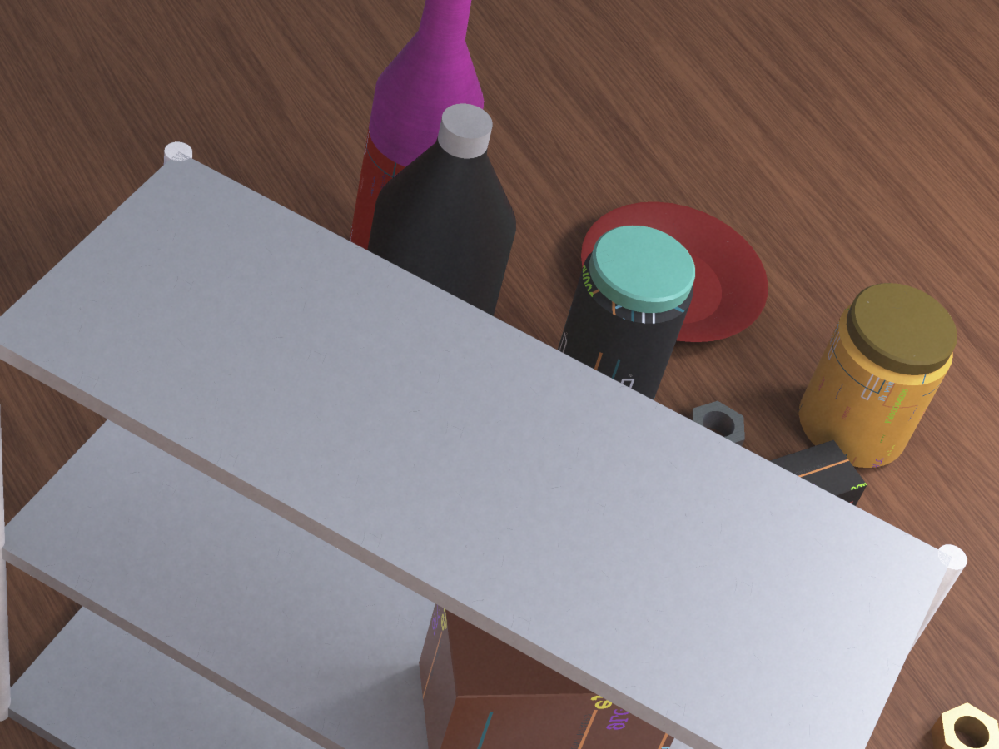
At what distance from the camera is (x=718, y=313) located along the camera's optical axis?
1.450 m

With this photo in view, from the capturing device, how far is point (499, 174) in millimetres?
1518

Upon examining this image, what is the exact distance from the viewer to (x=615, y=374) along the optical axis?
1.293 metres

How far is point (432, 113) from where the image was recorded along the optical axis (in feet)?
4.106

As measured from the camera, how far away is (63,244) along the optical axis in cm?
138.2

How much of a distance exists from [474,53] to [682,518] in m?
0.826

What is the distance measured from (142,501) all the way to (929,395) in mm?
590

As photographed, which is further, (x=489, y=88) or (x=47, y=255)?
(x=489, y=88)

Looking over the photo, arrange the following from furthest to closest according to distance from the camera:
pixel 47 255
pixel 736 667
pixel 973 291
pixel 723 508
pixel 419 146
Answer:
pixel 973 291, pixel 47 255, pixel 419 146, pixel 723 508, pixel 736 667

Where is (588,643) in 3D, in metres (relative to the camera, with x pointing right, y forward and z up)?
(0.039, 0.816, -0.119)

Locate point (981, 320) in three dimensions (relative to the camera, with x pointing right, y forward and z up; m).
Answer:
(0.393, 1.508, 0.044)

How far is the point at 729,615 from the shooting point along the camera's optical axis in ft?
2.754

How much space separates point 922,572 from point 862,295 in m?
0.476

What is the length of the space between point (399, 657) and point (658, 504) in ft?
0.644

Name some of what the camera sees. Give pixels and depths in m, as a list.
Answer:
- nut [967, 725]: 1.236 m

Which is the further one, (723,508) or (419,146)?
(419,146)

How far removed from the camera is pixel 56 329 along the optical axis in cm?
87.7

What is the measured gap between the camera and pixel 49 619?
1173 mm
